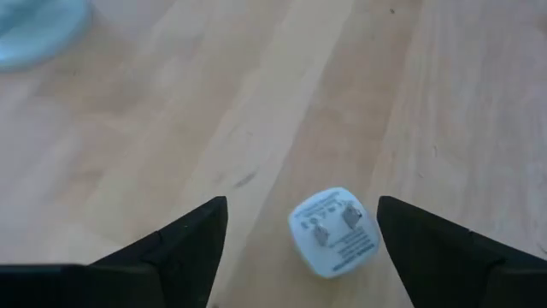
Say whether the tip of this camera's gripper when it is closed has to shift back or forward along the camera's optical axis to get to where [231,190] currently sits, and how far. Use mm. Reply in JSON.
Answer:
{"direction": "forward", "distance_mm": 37}

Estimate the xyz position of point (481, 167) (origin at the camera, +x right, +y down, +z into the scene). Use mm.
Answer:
(107, 5, 142)

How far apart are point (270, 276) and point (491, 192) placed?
0.380 ft

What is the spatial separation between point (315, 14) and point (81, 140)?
181 millimetres

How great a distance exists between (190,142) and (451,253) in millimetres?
136

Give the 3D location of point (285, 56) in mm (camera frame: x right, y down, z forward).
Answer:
(7, -69, 188)

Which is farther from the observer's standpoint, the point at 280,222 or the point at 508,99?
the point at 508,99

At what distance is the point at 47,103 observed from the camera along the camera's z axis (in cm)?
18.4

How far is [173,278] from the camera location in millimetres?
64

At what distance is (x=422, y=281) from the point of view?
7.9cm

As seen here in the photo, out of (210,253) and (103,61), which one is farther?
(103,61)

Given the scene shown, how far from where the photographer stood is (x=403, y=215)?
8.8 cm

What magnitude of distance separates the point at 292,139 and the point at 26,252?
0.148 meters

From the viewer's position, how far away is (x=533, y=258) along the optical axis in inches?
2.41

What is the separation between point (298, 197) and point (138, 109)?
0.384 feet

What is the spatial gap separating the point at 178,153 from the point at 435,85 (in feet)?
0.523

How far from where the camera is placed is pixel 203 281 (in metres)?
0.082

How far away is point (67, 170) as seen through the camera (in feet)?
0.521

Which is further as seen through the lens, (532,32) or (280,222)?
(532,32)

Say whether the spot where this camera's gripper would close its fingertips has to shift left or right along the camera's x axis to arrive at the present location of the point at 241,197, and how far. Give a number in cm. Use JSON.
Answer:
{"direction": "left", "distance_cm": 2.8}

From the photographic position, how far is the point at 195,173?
152 mm

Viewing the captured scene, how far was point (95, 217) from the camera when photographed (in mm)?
144

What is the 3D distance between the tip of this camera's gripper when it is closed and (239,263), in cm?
4.5

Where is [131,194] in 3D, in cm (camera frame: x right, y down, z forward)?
(-7.8, 2.0, 14.9)

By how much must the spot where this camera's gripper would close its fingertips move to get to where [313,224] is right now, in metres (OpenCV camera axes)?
(0.003, 0.005, -0.012)

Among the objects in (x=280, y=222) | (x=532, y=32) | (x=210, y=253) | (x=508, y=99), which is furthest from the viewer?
(x=532, y=32)

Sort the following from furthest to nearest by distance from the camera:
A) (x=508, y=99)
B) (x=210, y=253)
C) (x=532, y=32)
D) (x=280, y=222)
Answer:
(x=532, y=32) > (x=508, y=99) > (x=280, y=222) > (x=210, y=253)
